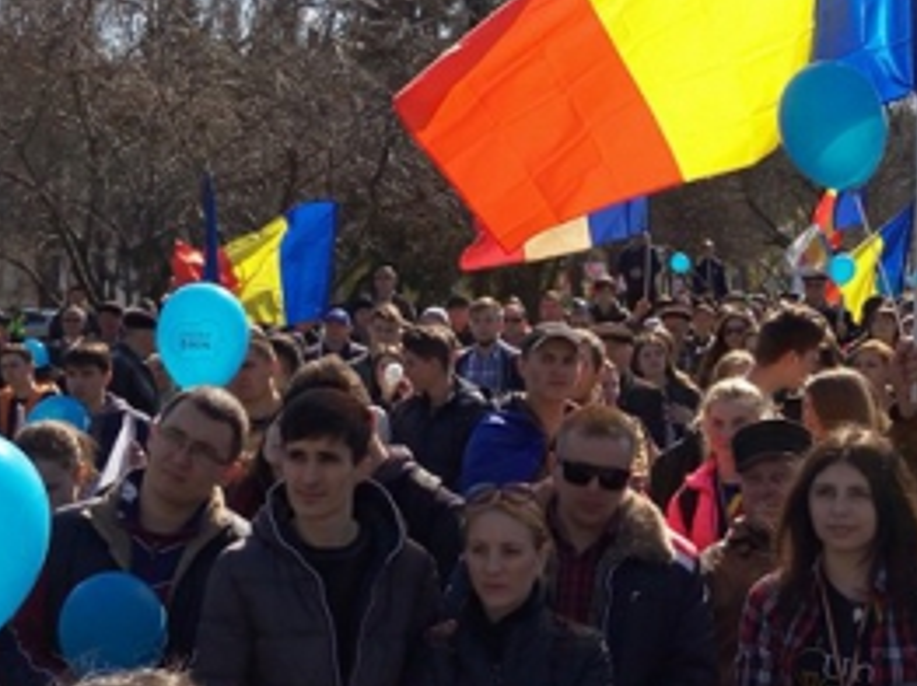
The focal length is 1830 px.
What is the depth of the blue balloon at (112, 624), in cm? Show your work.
Edge pixels: (57, 624), (167, 624)
Actual span ≈ 26.3 cm
Apparent span = 167 - 57 = 110 px
Depth = focal length × actual span / apparent span = 1830 × 26.3 / 110 = 437.5 cm
